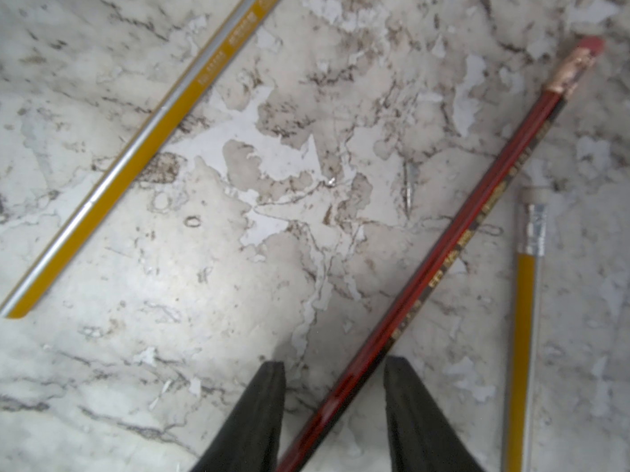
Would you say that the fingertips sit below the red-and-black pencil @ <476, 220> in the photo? yes
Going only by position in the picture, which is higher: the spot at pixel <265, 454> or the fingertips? the fingertips
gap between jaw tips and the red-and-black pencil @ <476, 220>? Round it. 7 centimetres
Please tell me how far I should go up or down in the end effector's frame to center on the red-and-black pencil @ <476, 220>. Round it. 4 centimetres up
